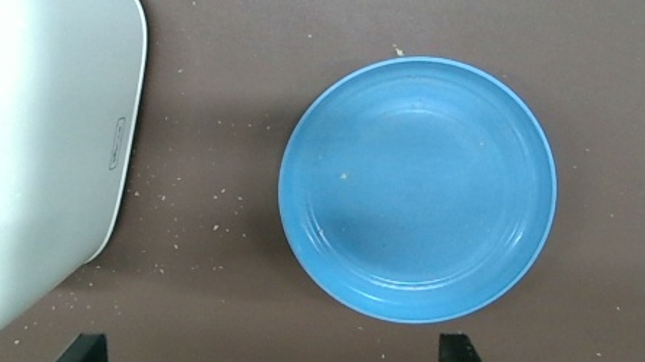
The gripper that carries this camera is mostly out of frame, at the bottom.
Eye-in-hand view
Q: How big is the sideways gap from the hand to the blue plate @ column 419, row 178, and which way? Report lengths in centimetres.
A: 9.2cm to the right.
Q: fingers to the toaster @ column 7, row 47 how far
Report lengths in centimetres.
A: 19.7cm.
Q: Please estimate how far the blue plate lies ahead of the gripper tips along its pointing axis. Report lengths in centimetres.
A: 26.0cm.
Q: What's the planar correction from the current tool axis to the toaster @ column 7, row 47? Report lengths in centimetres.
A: 13.4cm to the left, then 9.5cm up.
